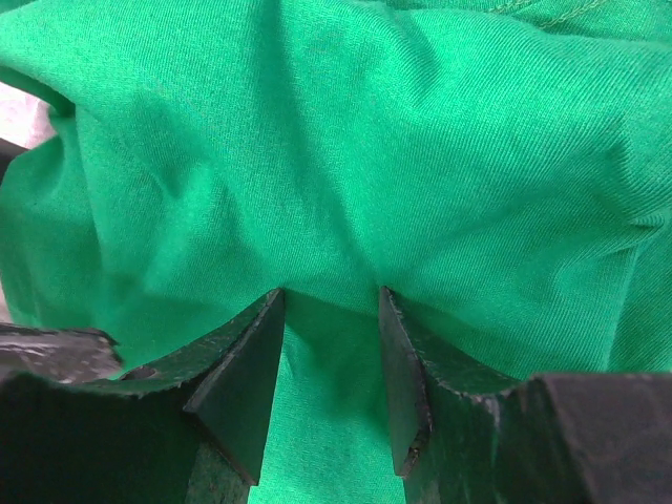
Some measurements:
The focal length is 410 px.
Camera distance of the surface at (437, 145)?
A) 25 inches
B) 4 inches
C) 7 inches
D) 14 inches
B) 4 inches
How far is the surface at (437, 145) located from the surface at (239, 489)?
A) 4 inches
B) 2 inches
A) 4 inches
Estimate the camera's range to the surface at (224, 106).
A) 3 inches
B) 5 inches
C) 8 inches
B) 5 inches
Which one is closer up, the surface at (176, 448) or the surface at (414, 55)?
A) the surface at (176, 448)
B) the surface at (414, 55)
A) the surface at (176, 448)
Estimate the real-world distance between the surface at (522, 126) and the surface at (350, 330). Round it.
3 inches
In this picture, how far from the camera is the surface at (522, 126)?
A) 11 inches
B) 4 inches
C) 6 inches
B) 4 inches
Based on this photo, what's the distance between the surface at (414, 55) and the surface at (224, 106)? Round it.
2 inches
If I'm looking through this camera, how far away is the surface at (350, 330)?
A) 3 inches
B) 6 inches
B) 6 inches
